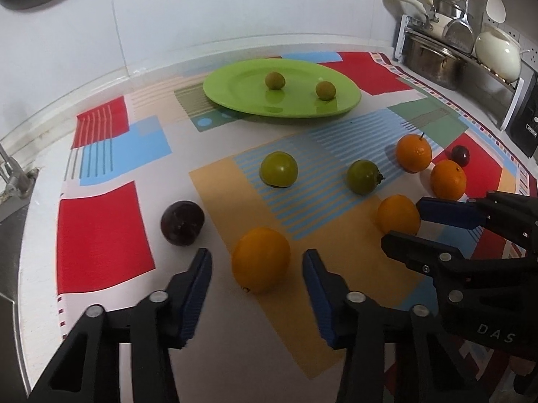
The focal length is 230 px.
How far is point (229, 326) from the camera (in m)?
0.11
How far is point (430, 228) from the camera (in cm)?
14.9
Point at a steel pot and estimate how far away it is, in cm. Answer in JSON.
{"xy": [423, 63], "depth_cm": 42.7}
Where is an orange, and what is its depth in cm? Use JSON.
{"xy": [260, 259], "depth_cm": 11.4}
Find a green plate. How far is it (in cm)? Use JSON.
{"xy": [237, 87], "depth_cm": 29.8}
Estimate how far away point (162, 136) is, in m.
0.23
